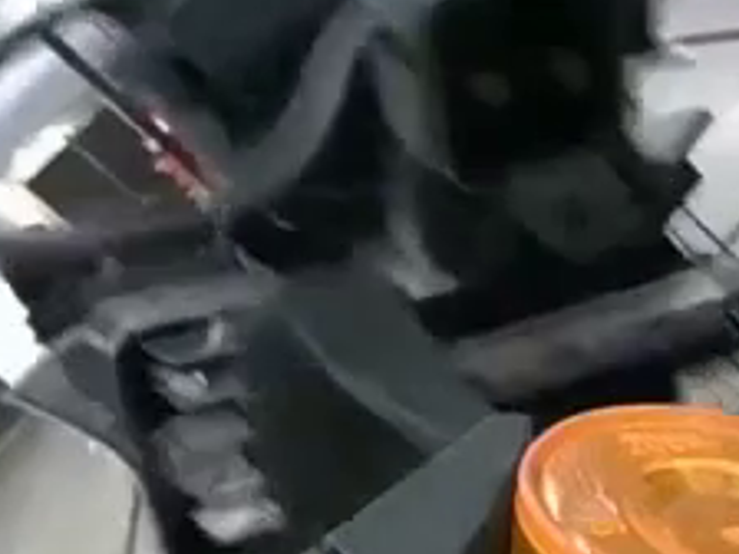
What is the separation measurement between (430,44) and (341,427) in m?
0.081

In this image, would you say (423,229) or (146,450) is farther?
(423,229)

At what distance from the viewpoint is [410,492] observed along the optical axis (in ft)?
0.284

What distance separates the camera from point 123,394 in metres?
0.215

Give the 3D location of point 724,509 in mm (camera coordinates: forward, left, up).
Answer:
(89, -30, -20)

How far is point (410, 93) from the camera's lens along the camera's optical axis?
0.778 feet

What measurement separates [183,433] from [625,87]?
0.119m

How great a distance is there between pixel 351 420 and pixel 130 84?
0.138m

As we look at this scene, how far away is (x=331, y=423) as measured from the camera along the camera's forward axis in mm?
194

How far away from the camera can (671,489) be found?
92 mm

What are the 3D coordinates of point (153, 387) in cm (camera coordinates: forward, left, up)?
(22.1, 4.0, -2.1)

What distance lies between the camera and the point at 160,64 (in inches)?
11.20

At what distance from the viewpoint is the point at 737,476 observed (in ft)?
0.309

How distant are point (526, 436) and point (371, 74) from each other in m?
0.179

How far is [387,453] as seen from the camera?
184mm

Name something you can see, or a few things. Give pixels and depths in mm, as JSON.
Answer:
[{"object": "bottle", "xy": [724, 512], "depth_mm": 89}]
